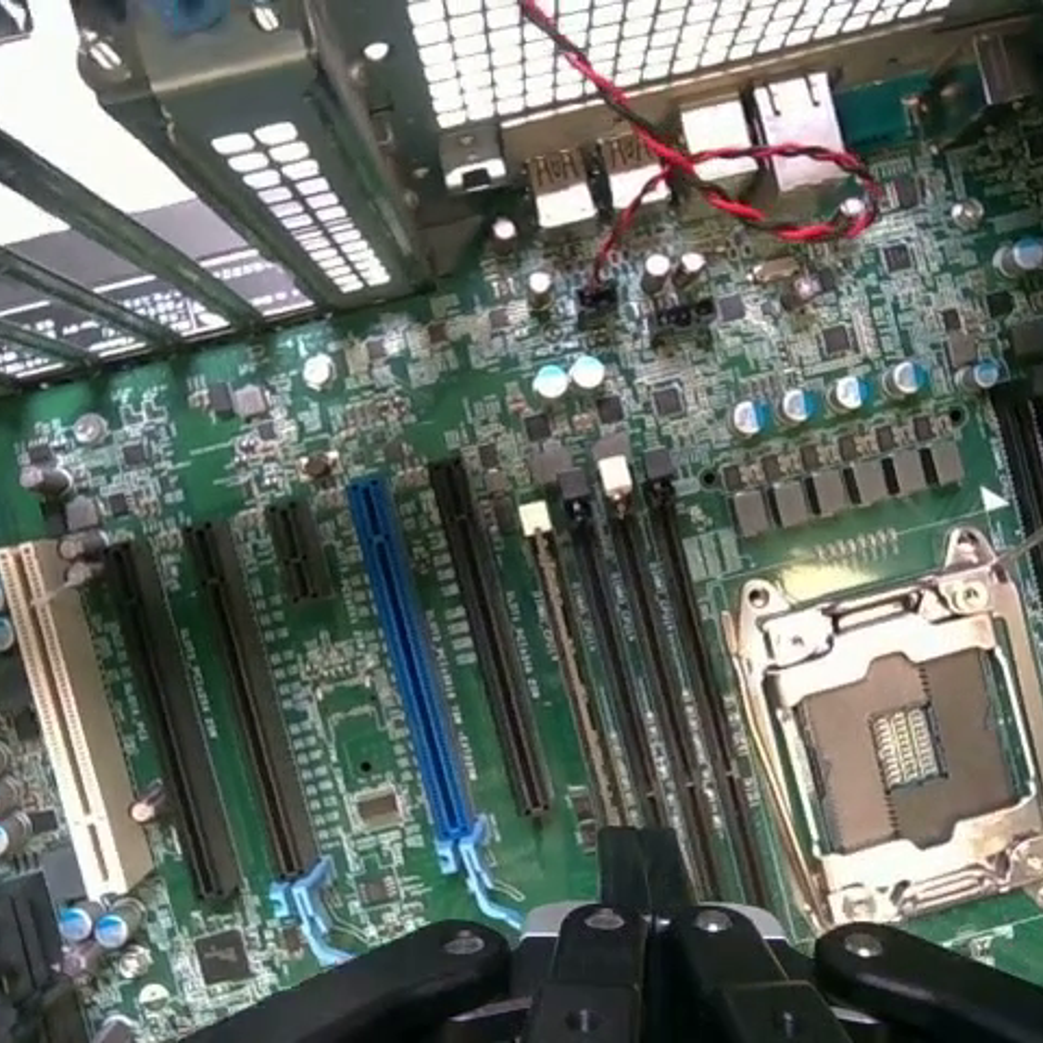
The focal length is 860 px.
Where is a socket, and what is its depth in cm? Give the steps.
Pixel: (898, 737)
Edge pixels: (867, 594), (945, 906)
Span in pixels = √((945 − 867)² + (906 − 594)²) = 322 px
Physical span ≈ 8.4 cm
Distance = focal length × physical span ÷ span in pixels = 860 × 8.4 ÷ 322 = 22.4 cm
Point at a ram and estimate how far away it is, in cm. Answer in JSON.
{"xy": [568, 676], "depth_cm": 21.6}
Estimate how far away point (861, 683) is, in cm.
21.9
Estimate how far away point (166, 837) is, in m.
0.215
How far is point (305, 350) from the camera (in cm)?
21.6
